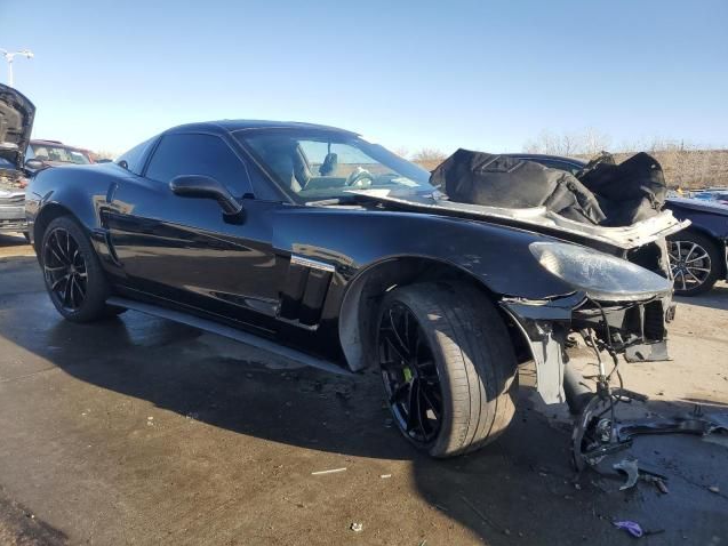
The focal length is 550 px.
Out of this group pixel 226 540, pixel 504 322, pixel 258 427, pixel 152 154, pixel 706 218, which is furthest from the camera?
pixel 706 218

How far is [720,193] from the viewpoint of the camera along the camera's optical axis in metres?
9.30

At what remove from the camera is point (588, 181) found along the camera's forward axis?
3.02 meters

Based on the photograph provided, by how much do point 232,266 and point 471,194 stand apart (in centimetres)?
128

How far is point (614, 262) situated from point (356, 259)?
1.01m

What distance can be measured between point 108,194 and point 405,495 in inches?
112

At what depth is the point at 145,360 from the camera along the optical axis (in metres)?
3.51

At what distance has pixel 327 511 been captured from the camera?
6.59 feet

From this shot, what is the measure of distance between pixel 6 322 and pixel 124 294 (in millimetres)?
1150

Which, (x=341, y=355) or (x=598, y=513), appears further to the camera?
(x=341, y=355)

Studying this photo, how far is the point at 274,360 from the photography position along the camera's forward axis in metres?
3.57

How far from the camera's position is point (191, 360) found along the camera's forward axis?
3528mm

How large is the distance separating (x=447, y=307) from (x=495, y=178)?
0.74 m

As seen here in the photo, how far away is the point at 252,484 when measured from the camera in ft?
7.11

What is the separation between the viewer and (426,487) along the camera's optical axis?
7.04 feet

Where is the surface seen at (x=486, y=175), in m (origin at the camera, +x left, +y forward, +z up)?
(-0.57, 2.56, 0.45)

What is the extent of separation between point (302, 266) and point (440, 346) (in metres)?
0.82

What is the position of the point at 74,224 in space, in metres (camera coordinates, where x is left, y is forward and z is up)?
(2.08, 3.98, 0.35)

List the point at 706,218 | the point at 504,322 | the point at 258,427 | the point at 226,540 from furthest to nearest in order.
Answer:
1. the point at 706,218
2. the point at 258,427
3. the point at 504,322
4. the point at 226,540

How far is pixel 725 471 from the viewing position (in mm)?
2291

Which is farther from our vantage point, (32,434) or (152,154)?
(152,154)

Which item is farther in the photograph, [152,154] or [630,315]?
[152,154]

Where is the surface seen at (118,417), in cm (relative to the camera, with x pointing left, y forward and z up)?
(121, 272, -71)
